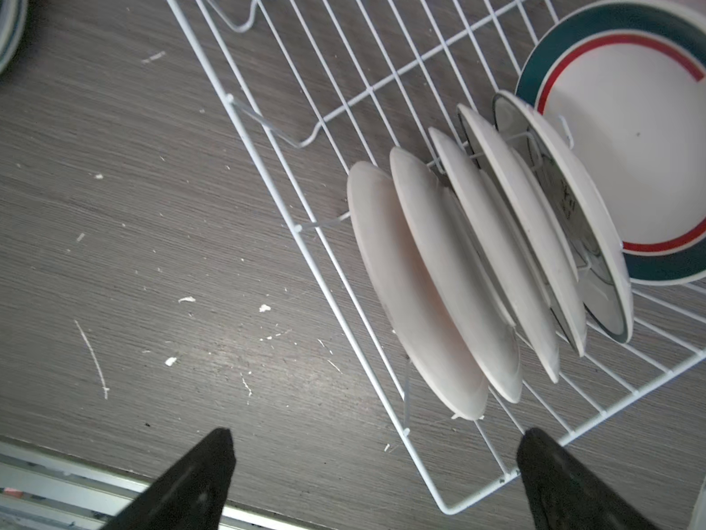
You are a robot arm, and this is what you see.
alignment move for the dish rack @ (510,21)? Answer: 11.8 cm right and 15.8 cm up, roughly.
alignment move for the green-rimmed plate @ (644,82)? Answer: 15.4 cm right and 10.2 cm up, roughly.
